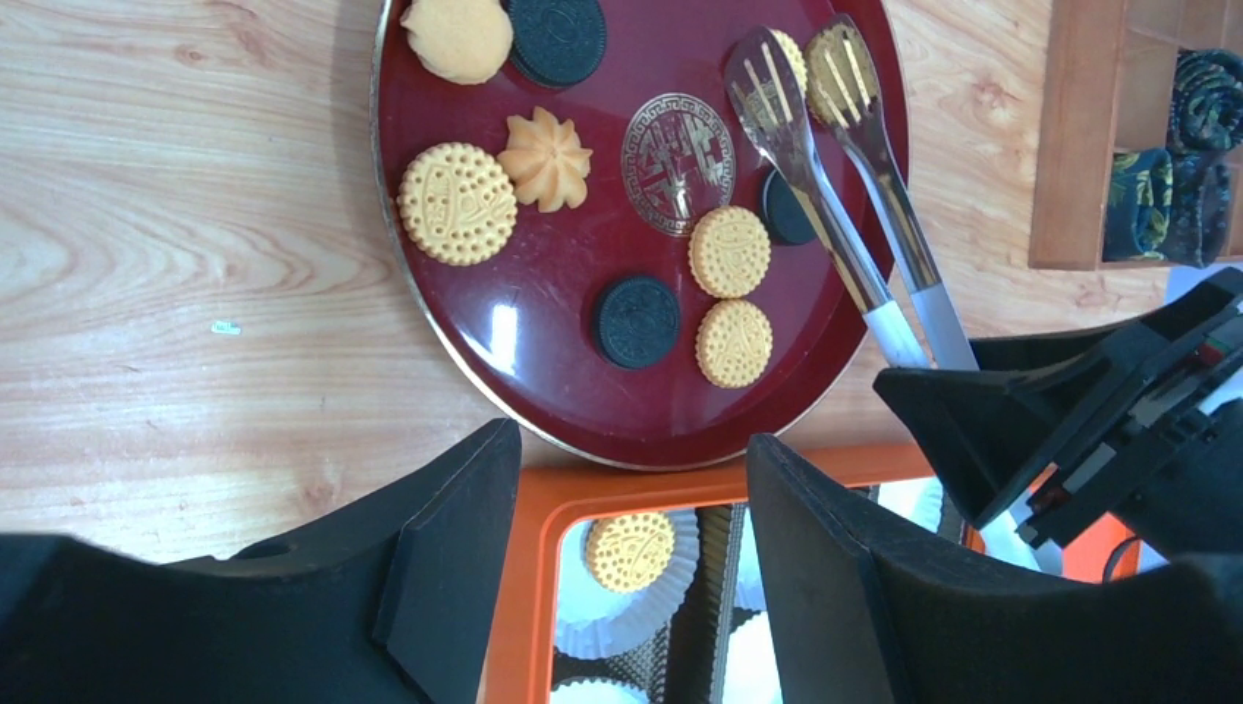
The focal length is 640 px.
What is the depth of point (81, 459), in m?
0.216
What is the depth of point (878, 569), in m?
0.071
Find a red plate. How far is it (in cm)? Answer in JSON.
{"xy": [650, 418], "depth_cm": 33.1}
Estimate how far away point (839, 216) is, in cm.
29.0
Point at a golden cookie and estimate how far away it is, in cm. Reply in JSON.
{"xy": [455, 197], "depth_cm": 25.4}
